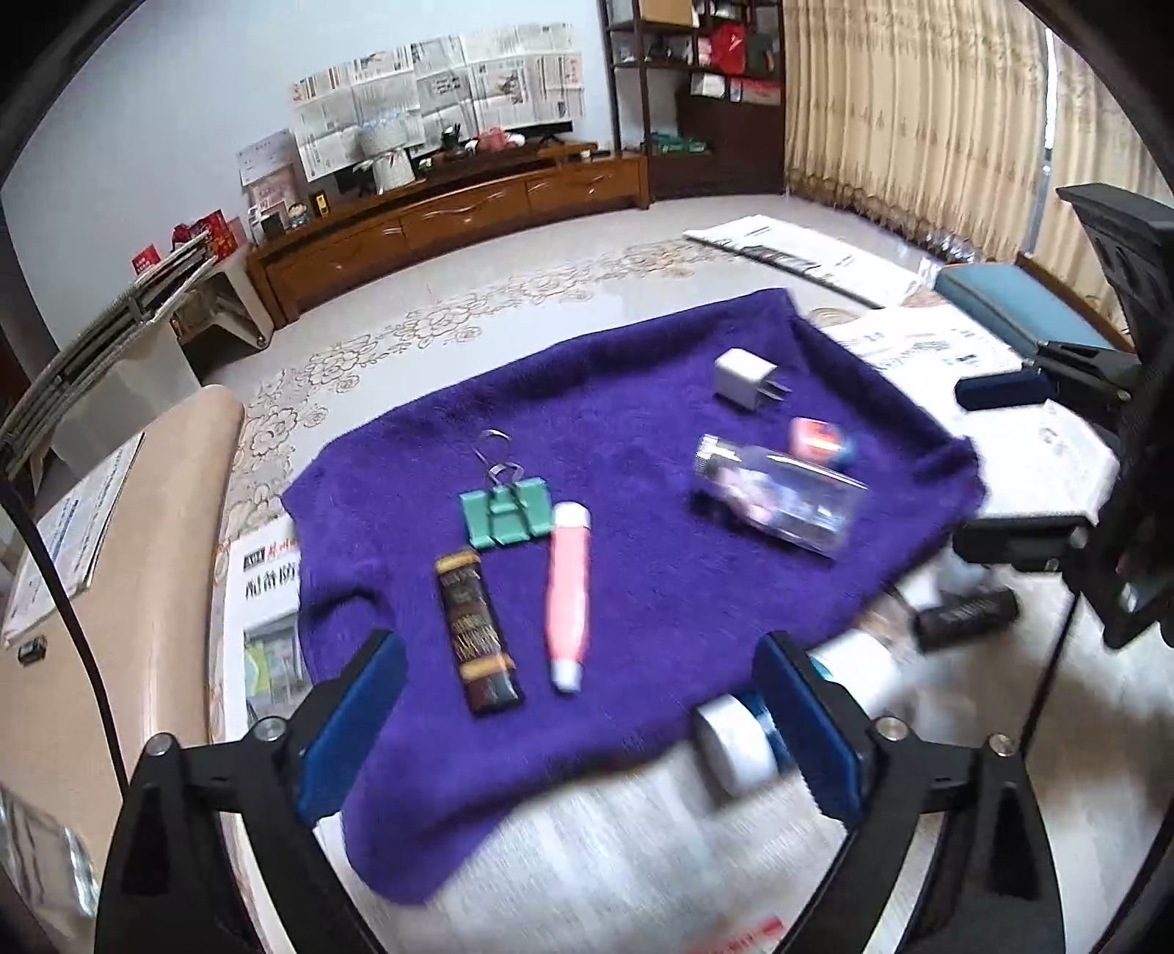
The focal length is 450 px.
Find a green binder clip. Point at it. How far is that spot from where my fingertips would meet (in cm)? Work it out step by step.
Where the fingertips would meet: at (579, 628), depth ≈ 13.1 cm
Green binder clip: at (511, 511), depth ≈ 21.6 cm
Forward = object depth - fingertip depth = 21.6 - 13.1 = 8.5 cm
Right of the fingertips ≈ -3.3 cm
Down from the fingertips ≈ -3.4 cm
Total distance = sqrt(forward^2 + right^2 + down^2) = sqrt(8.5^2 + (-3.3)^2 + (-3.4)^2) = 9.7 cm
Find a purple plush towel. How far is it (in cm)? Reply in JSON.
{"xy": [605, 415], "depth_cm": 27.0}
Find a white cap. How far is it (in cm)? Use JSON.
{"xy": [735, 750], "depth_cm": 12.5}
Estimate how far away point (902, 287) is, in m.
0.38
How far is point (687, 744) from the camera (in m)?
0.16
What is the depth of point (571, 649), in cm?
17.5
